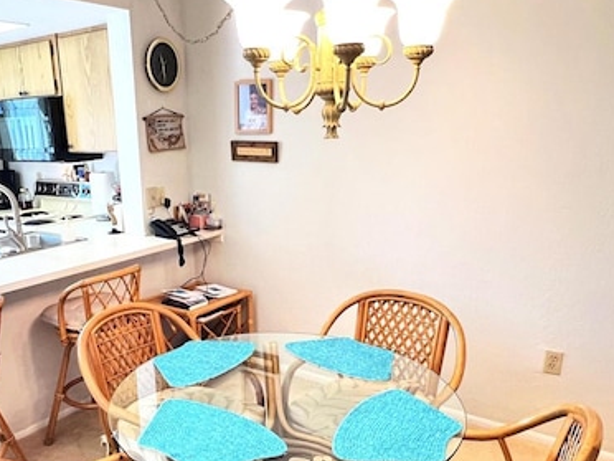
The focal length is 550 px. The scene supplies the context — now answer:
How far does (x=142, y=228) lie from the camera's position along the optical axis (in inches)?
123

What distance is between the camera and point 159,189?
10.5 ft

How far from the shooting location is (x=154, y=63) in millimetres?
3065

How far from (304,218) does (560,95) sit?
1280 millimetres

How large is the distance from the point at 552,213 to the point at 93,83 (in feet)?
9.15

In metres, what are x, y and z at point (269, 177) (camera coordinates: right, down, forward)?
(-0.22, -0.29, 3.15)

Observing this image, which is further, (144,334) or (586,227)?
(586,227)

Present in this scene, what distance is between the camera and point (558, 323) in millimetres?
2594

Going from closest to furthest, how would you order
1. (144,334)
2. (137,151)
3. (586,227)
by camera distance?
(144,334) < (586,227) < (137,151)

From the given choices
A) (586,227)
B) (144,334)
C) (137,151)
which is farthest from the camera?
(137,151)

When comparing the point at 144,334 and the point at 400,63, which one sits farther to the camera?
the point at 400,63

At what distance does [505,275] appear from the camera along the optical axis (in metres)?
2.67

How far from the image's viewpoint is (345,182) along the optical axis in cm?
295

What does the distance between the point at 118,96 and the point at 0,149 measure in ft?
6.03

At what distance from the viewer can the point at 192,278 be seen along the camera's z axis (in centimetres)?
340

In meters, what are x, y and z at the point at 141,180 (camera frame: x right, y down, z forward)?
(-0.94, -0.28, 3.08)

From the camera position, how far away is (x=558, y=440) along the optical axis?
1.39 m

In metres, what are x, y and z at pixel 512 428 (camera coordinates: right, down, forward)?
(0.54, 0.53, 1.51)

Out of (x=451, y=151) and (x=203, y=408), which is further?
(x=451, y=151)

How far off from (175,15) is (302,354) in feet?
7.15

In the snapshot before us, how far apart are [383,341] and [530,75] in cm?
125

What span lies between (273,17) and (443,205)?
1.54 metres

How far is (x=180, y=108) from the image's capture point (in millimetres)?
3293
